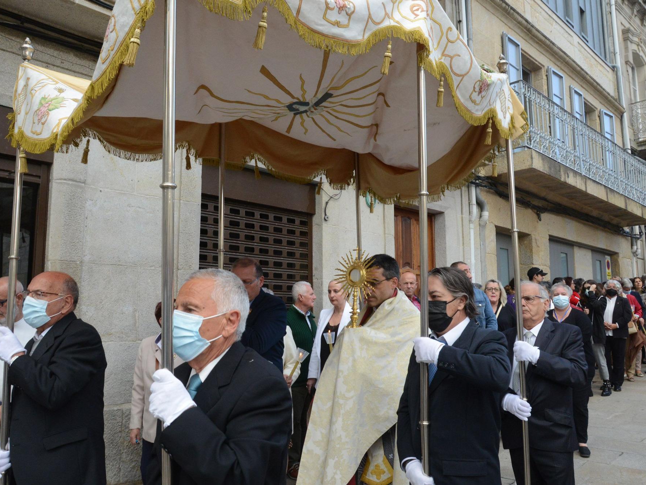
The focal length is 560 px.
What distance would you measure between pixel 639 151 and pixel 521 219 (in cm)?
901

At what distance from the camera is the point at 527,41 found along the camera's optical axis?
42.1 ft

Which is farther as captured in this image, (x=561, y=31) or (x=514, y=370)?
(x=561, y=31)

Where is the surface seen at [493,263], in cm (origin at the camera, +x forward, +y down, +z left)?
(1117, 43, -339)

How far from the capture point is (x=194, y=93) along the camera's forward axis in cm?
401

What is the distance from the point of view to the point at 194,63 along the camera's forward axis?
11.8 ft

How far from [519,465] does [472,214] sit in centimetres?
778

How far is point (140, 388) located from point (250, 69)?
8.89ft

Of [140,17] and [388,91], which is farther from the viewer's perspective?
[388,91]

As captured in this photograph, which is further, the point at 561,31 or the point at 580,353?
the point at 561,31

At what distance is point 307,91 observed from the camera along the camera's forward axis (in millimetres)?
4027

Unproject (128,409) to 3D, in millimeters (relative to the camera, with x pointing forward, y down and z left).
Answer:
(5312, 1586, 1849)

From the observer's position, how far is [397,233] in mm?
9486

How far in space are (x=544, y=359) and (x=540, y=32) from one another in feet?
38.4

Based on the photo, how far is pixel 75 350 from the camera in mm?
2993

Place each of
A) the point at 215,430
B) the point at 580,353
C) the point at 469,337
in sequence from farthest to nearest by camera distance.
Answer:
1. the point at 580,353
2. the point at 469,337
3. the point at 215,430

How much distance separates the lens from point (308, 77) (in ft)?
12.6

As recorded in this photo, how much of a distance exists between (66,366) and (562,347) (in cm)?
291

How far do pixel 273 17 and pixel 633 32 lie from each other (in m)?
19.4

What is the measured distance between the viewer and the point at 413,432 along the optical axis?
291 centimetres

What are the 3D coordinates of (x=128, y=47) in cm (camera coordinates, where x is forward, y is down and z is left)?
(243, -85, 84)

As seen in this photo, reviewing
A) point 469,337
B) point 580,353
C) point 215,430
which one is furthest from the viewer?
point 580,353

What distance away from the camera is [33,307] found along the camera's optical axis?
10.1ft
